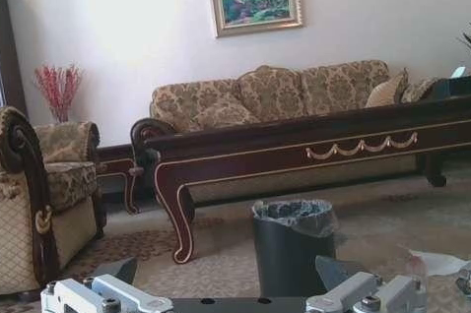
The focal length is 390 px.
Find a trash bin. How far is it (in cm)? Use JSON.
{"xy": [295, 229], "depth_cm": 96.5}
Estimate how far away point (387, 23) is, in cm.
356.6
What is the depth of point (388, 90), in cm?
291.2
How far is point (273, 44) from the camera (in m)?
3.545
